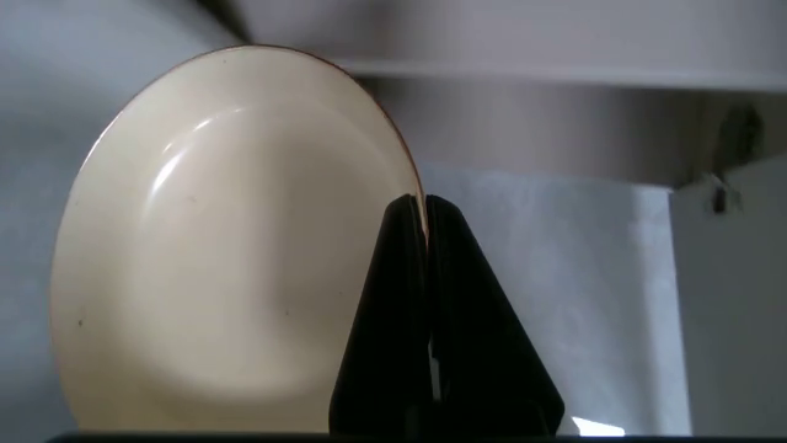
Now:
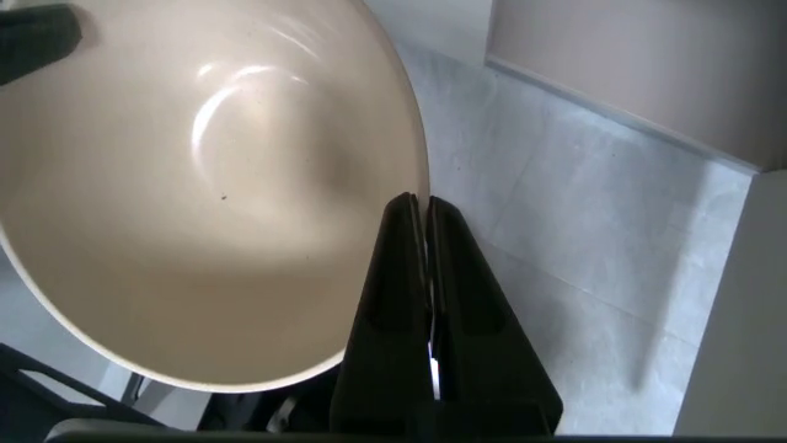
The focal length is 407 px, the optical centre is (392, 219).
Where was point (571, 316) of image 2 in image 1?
[557, 379]
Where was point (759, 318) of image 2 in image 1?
[714, 354]
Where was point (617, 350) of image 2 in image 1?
[618, 402]
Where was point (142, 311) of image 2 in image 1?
out of view
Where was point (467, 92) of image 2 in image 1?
hidden
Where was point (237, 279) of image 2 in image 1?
out of view
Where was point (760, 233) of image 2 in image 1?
[688, 256]
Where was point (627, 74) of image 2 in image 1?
[508, 137]
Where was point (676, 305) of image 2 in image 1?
[661, 338]
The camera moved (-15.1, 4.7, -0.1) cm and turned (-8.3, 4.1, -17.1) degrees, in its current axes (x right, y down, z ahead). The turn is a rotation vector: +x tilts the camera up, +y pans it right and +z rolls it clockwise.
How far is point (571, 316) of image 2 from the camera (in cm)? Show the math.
Same point in image 1: (557, 379)
Lens distortion: small
With the camera's turn undone = (557, 379) rotated by (8.3, -4.1, 17.1) degrees = (475, 346)
Shift in x = 475 − 571 = -96 px
Pixels from centre = 475 − 392 = 83 px
Depth = (focal length × move right − pixels from centre × move ahead) ÷ shift = (407 × (-15.1) − 83 × (-0.1)) ÷ (-96) = (-6145.7 − (-8.3)) ÷ (-96) = -6137.4 ÷ (-96) = 63.9 cm
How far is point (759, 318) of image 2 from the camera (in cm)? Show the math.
Same point in image 1: (714, 354)
Lens distortion: small
With the camera's turn undone = (714, 354) rotated by (8.3, -4.1, 17.1) degrees = (616, 362)
Shift in x = 616 − 759 = -143 px
Pixels from centre = 616 − 392 = 224 px
Depth = (focal length × move right − pixels from centre × move ahead) ÷ shift = (407 × (-15.1) − 224 × (-0.1)) ÷ (-143) = (-6145.7 − (-22.4)) ÷ (-143) = -6123.3 ÷ (-143) = 42.8 cm
